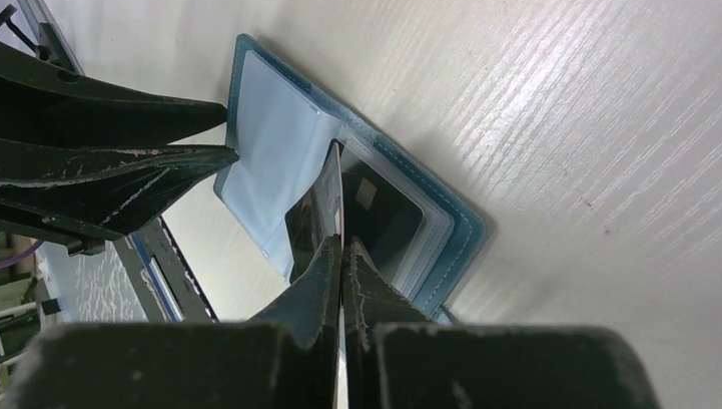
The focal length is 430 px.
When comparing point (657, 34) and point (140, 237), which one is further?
point (140, 237)

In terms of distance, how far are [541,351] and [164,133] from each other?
0.817ft

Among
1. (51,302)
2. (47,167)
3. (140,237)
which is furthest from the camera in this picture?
(51,302)

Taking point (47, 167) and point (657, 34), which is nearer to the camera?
point (657, 34)

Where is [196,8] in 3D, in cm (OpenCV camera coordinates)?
(-10.0, -12.0, 25.8)

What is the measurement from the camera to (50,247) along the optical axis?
2.372 feet

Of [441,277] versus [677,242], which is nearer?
[677,242]

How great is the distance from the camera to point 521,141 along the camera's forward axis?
13.5 cm

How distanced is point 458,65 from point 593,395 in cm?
13.0

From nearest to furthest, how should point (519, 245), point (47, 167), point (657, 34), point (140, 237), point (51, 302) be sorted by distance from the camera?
point (657, 34)
point (519, 245)
point (47, 167)
point (140, 237)
point (51, 302)

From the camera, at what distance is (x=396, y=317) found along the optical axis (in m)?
0.081

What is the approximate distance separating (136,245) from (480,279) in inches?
13.87

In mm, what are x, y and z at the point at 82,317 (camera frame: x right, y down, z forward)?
(-414, 168, 630)

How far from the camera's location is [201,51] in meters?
0.263

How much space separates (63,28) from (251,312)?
1.386 feet

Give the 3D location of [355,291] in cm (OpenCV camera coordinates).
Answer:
(-0.1, 1.9, 9.5)

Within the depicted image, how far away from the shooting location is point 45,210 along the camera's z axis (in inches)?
7.63

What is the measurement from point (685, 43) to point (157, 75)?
31.6 centimetres

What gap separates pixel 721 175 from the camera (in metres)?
0.104

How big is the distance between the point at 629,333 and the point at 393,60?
118 millimetres

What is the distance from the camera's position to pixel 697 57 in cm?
10.3

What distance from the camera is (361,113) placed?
0.590 feet

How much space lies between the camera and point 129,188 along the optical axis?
8.77 inches
